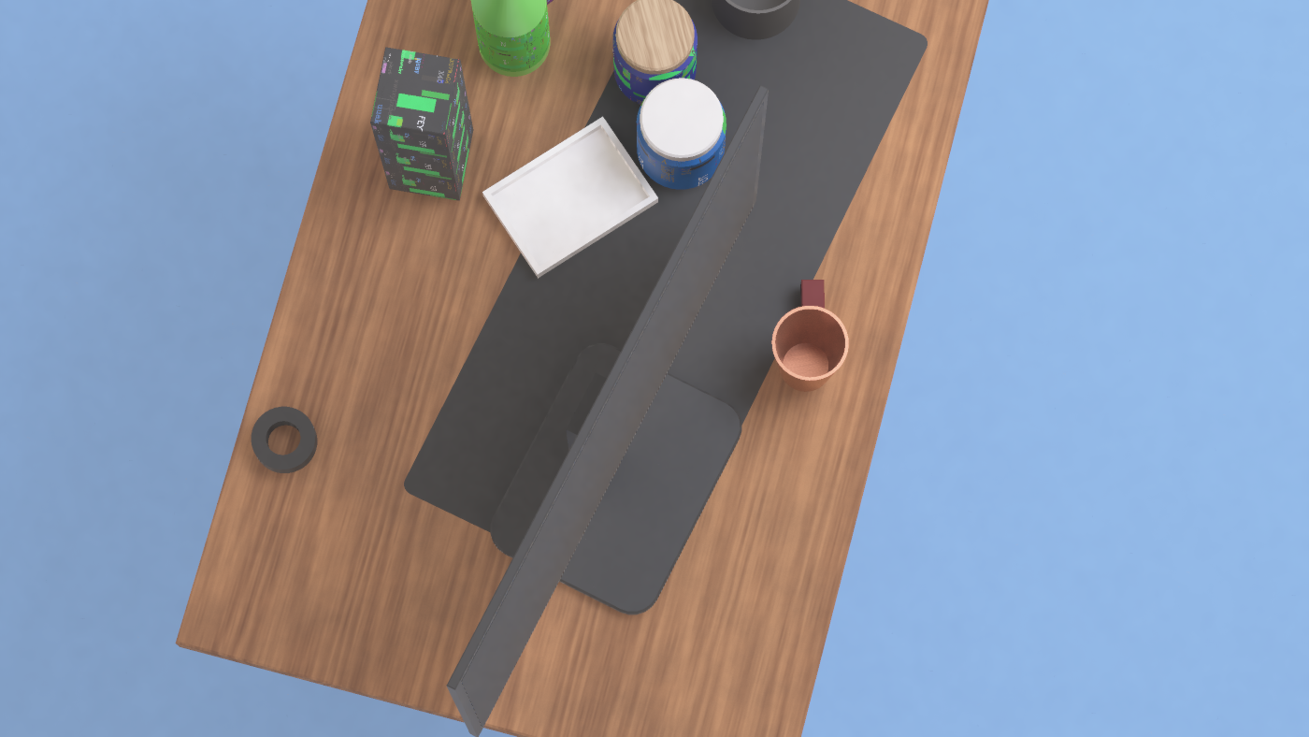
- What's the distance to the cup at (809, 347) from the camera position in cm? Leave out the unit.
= 307
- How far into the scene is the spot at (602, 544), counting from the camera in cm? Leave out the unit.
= 302
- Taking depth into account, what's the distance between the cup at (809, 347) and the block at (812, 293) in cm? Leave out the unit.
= 5
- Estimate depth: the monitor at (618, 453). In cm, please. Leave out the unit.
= 290
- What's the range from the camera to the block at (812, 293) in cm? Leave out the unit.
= 305
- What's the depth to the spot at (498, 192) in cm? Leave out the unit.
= 310
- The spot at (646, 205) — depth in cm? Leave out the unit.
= 309
